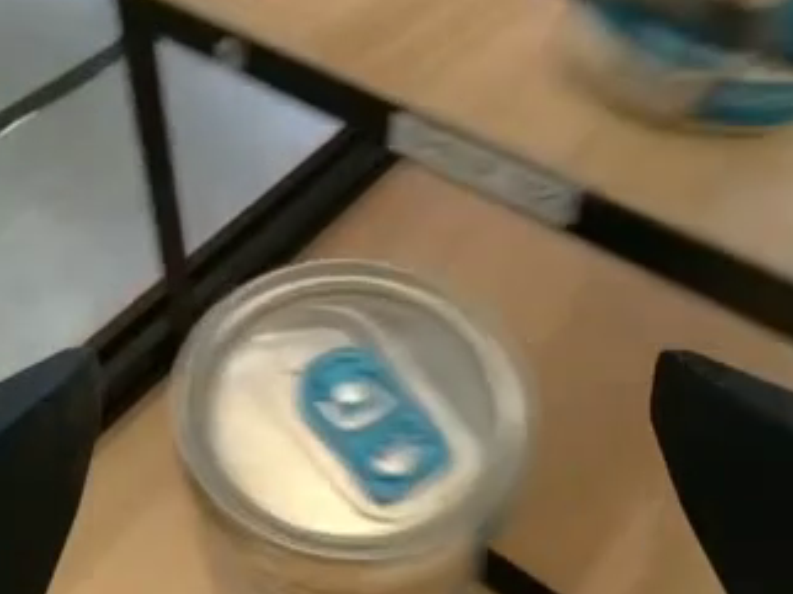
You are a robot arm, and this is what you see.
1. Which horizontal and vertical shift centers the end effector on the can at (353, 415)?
0.2cm to the left, then 0.8cm down
